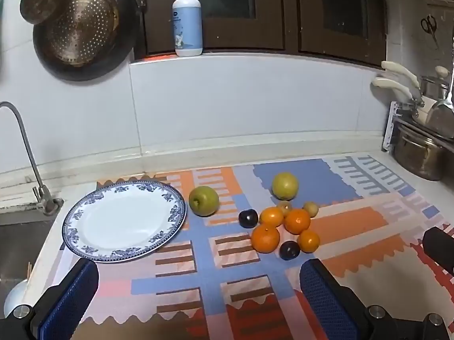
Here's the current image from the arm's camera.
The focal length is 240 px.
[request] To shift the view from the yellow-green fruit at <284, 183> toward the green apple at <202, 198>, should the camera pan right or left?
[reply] left
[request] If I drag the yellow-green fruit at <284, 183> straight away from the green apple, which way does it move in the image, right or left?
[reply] right
